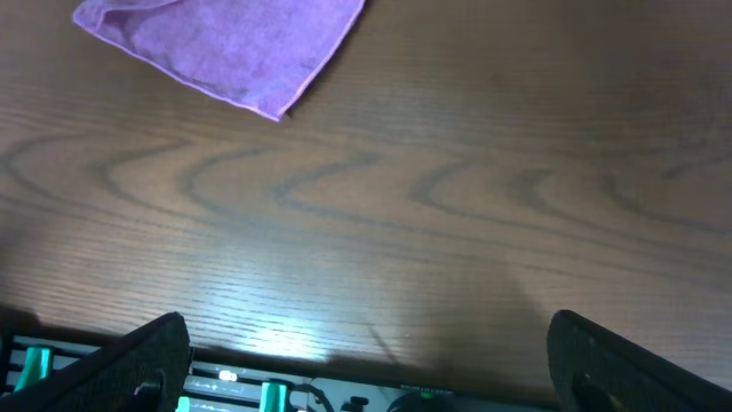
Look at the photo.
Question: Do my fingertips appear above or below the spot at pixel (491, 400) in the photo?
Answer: above

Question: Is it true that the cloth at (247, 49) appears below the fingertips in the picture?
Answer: no

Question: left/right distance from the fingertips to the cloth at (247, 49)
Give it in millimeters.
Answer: 120 left

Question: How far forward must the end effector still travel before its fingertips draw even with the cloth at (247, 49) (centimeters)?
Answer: 33.8

